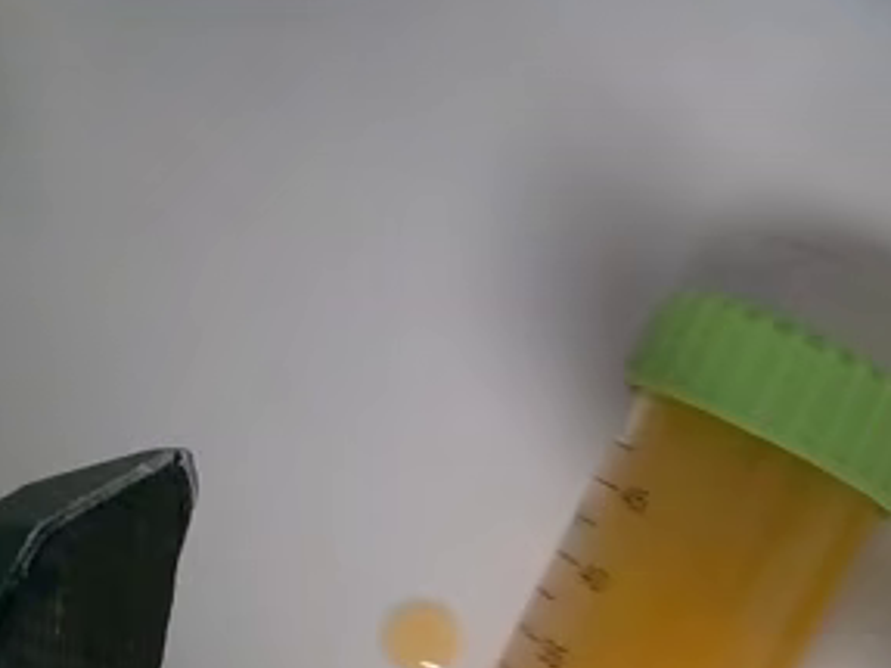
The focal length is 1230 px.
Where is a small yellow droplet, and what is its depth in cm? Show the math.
Pixel: (420, 635)
Edge pixels: (380, 638), (461, 638)
Span in pixels = 461 - 380 = 81 px
True span: about 1.2 cm
Distance from the camera = focal length * true span / span in pixels = 1230 * 1.2 / 81 = 18.2 cm
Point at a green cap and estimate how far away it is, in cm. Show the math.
Pixel: (790, 396)
Edge pixels: (767, 443), (819, 337)
Span in pixels = sqrt((819 - 767)^2 + (443 - 337)^2) = 118 px
True span: about 1.3 cm
Distance from the camera = focal length * true span / span in pixels = 1230 * 1.3 / 118 = 13.6 cm
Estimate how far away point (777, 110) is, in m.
0.17
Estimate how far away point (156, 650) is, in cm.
9.1
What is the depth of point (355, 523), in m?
0.18
